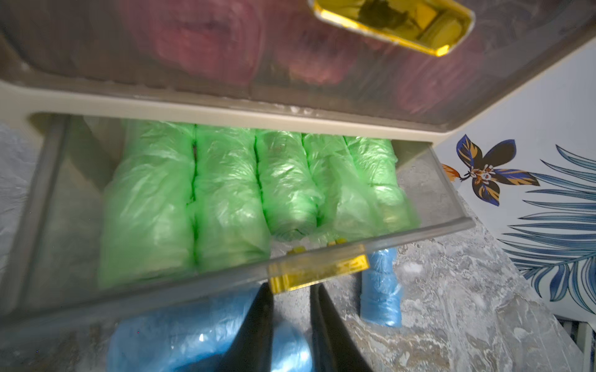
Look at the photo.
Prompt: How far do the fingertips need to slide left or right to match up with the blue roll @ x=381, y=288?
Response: 0.089 m to the right

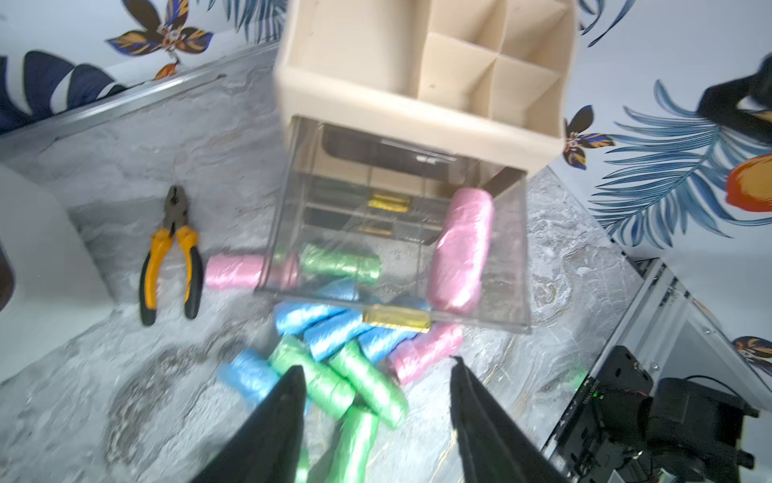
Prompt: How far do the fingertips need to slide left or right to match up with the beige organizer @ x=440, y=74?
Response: 0.048 m to the right

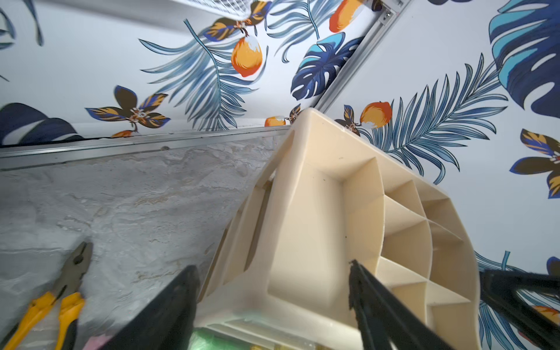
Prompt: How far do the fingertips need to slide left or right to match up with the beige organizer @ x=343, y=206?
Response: 0.076 m to the right

